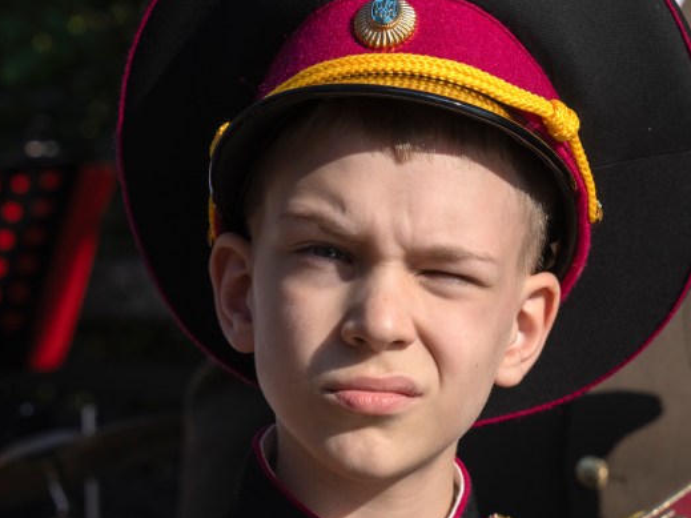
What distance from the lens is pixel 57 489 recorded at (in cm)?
338

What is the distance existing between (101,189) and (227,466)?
4.62 ft

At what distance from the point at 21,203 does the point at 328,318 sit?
247cm

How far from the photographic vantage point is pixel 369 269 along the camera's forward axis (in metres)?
1.50

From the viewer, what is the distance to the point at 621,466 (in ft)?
7.91

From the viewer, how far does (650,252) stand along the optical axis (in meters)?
1.82

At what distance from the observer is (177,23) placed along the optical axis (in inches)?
67.4

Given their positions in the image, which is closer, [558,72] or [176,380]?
[558,72]

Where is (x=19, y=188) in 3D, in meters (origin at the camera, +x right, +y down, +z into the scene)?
(-0.82, -0.18, 3.78)

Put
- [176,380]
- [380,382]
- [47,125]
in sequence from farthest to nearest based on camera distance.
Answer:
[176,380] → [47,125] → [380,382]

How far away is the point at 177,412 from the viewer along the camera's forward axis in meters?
3.73

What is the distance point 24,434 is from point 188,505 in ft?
8.04

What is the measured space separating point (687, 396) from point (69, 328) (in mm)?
2058

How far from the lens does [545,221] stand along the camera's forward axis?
1665mm

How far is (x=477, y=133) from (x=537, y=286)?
0.21 m

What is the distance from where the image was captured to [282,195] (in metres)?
1.56

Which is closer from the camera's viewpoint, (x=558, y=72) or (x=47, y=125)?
(x=558, y=72)

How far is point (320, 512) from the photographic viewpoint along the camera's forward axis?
5.34 ft

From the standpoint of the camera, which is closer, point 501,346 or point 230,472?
point 501,346

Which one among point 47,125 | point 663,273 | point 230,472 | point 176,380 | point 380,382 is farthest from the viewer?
point 176,380

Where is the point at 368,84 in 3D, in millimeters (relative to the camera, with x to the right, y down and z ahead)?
(23, -176, 1498)

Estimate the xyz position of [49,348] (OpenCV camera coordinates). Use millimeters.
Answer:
(-788, 238, 4009)

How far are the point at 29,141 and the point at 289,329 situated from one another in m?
2.58
